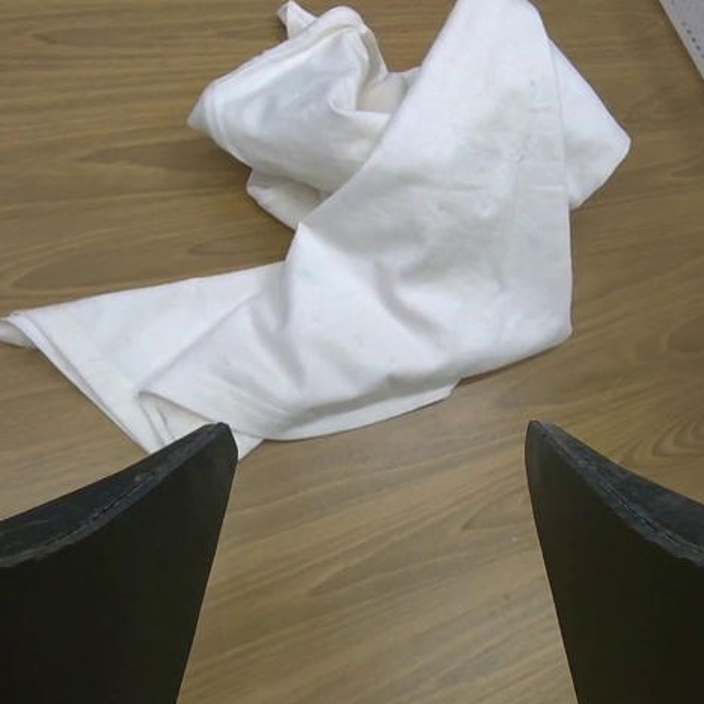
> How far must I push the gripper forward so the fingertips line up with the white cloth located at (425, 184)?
19.7 cm
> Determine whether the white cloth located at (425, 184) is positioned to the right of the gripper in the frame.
Yep
